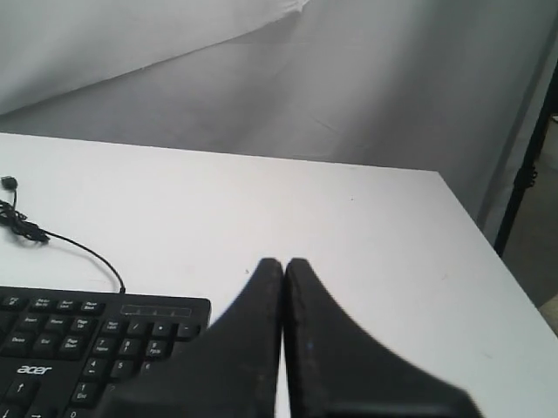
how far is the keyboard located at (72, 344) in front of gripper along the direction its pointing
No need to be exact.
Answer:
0.18 meters.
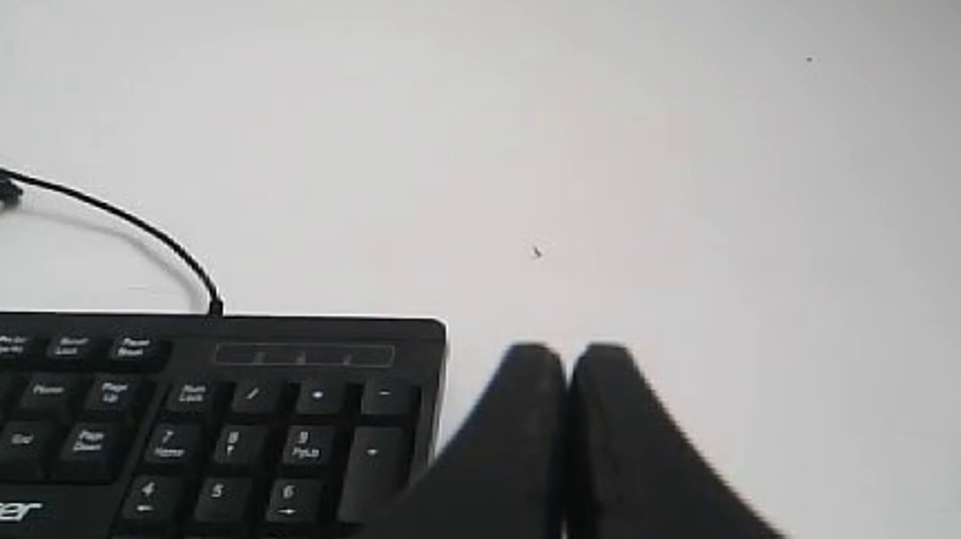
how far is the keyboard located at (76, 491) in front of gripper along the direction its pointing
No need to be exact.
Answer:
0.17 meters.
